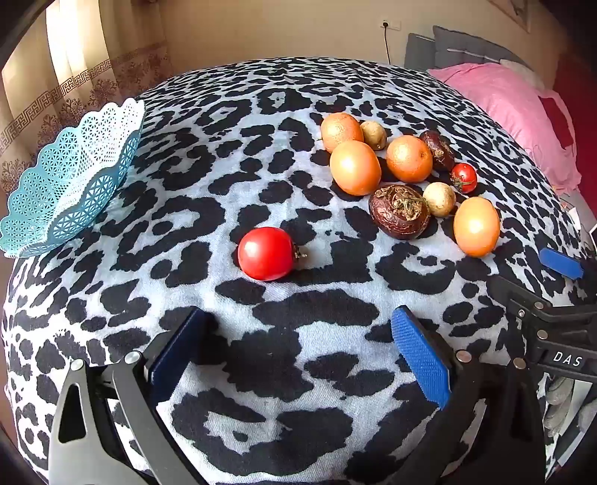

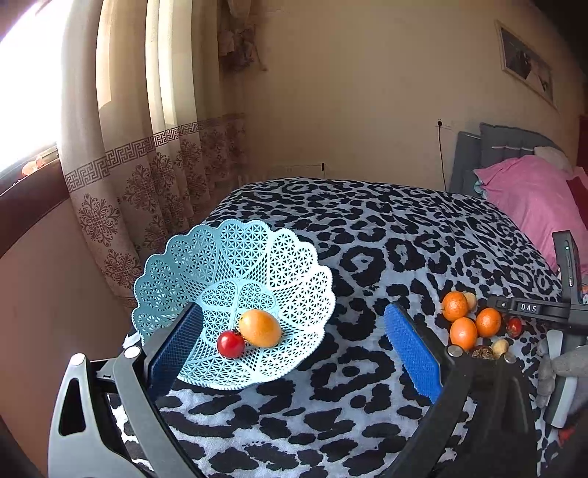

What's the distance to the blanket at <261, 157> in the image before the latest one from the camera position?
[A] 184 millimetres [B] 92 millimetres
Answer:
A
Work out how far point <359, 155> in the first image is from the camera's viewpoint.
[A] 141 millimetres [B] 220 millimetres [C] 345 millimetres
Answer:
A
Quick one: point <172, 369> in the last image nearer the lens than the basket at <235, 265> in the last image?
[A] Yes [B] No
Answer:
A
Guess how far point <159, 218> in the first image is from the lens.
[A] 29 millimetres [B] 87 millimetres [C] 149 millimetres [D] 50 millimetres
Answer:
C
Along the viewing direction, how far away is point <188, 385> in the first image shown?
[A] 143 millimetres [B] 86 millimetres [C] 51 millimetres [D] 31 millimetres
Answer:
B
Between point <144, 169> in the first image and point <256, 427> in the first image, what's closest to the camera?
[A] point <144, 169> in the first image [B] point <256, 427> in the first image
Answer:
B
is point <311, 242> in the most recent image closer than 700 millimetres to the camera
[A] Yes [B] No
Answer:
A
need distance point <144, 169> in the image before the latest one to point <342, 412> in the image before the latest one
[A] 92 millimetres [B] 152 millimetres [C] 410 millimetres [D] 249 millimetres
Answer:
D
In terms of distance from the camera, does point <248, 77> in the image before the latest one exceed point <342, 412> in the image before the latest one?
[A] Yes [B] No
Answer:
A
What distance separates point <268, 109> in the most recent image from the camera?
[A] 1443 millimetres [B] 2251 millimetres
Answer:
A
